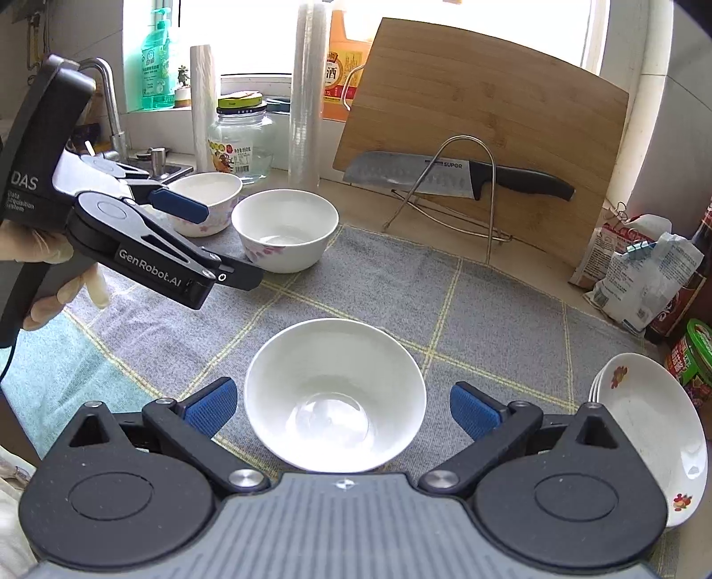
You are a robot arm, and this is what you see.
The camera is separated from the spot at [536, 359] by 28 centimetres.
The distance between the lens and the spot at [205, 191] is 42 centimetres.
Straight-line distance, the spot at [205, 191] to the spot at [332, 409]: 35 centimetres.
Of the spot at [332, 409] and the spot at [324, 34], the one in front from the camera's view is the spot at [332, 409].
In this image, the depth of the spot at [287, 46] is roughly 55 centimetres.
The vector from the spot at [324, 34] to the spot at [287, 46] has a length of 31 centimetres.
